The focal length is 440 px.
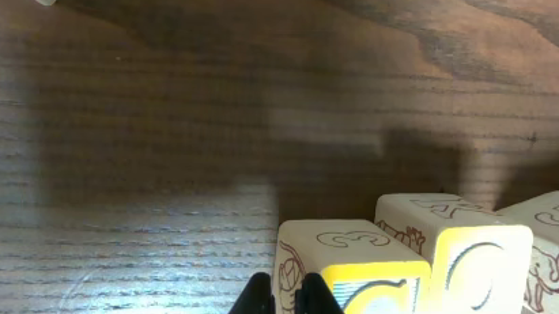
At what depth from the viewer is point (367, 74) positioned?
0.409ft

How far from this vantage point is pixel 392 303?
9.8cm

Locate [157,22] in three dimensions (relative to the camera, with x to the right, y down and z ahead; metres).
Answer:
(-0.030, -0.033, 0.106)

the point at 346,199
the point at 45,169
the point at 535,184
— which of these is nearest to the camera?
the point at 45,169

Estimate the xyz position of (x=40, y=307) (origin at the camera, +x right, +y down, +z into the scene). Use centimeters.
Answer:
(-6.0, 3.8, 11.1)

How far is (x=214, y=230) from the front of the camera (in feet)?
0.395

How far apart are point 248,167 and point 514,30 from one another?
0.094 metres

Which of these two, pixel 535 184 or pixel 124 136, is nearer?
pixel 124 136

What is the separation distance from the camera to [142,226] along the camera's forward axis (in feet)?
0.375

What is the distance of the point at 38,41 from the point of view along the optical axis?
0.100 meters

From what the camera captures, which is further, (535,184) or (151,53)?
(535,184)

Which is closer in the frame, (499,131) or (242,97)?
(242,97)

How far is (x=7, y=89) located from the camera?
10.0 cm

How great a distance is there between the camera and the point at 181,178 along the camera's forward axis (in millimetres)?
115

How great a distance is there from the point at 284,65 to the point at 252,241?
0.161 feet

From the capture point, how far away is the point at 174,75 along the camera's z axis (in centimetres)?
11.0

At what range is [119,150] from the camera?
0.358 ft

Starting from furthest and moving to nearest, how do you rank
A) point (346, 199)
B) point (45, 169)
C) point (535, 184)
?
point (535, 184), point (346, 199), point (45, 169)

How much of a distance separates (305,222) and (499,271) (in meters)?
0.051

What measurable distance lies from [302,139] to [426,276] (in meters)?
0.047

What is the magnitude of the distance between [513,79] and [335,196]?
0.229ft

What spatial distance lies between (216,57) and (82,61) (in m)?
0.032

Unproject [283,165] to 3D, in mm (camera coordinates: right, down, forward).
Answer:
(1, 2, 122)
